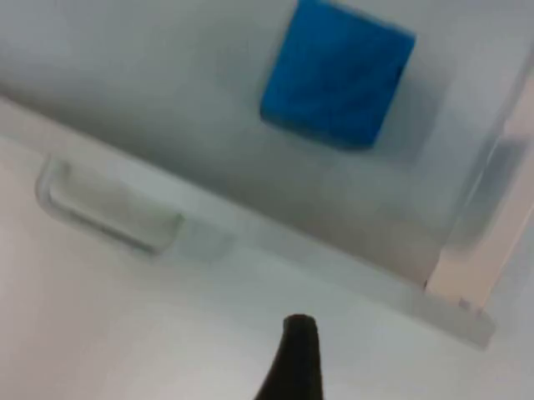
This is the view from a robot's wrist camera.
Operator: In the photo, is the blue block near (340, 66) further right or further left than the drawer handle?
1: left 2: right
Robot: 2
Operator: To get the drawer handle onto the blue block near (340, 66), is the required image direction down or up?
1: down 2: up
Robot: 2
Operator: Is the drawer handle thinner than 1.2 centimeters in width?
1: Yes 2: No
Robot: 2
